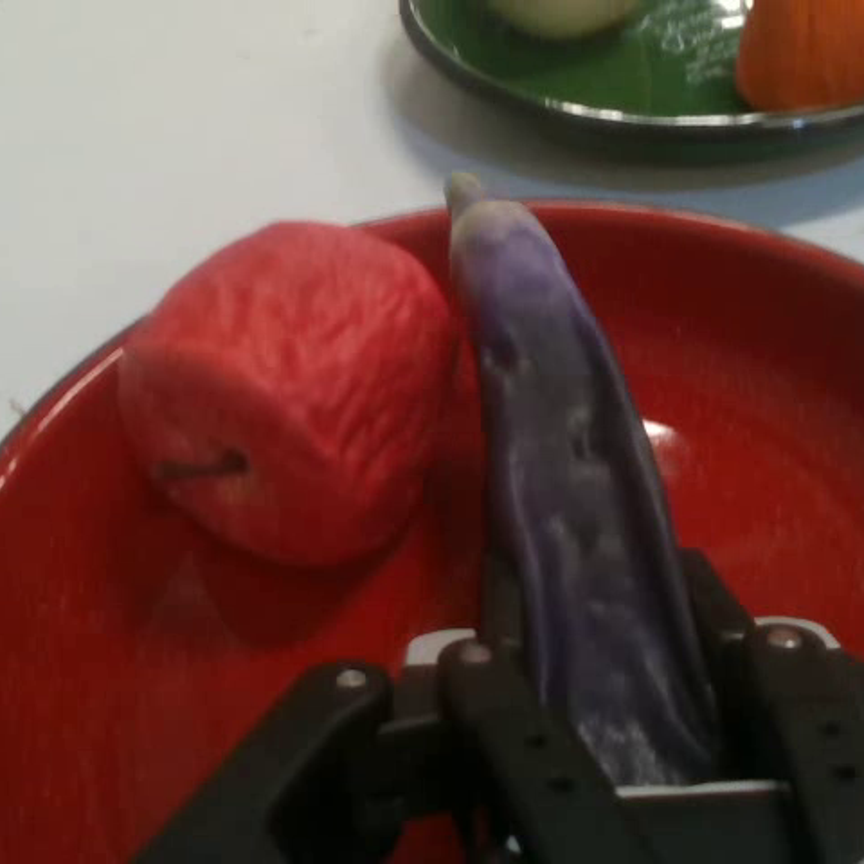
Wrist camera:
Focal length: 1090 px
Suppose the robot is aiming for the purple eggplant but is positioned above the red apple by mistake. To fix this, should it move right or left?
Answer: right
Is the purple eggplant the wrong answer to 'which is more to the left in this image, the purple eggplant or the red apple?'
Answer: yes
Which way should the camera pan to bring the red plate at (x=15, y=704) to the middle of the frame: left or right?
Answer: left
